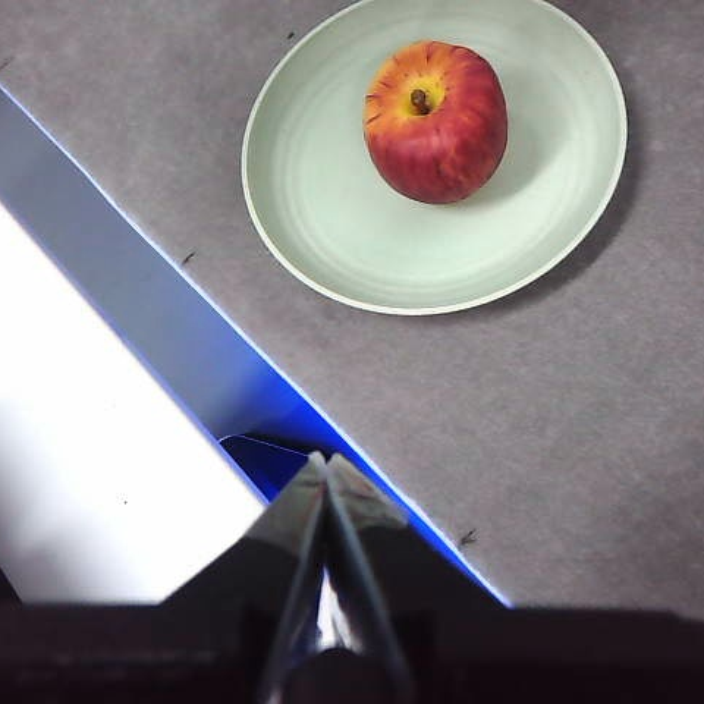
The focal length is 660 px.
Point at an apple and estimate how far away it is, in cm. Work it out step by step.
Location: (433, 121)
Edge pixels: (364, 122), (506, 122)
Apparent size = 506 - 364 = 142 px
Real size ≈ 6.7 cm
Distance from the camera = focal length * real size / apparent size = 660 * 6.7 / 142 = 31.1 cm
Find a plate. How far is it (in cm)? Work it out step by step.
Location: (330, 220)
Edge pixels: (241, 157), (624, 157)
Apparent size = 624 - 241 = 383 px
Real size ≈ 20.1 cm
Distance from the camera = focal length * real size / apparent size = 660 * 20.1 / 383 = 34.6 cm
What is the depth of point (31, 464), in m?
0.388
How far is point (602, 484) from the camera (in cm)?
30.3
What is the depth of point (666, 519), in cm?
29.3
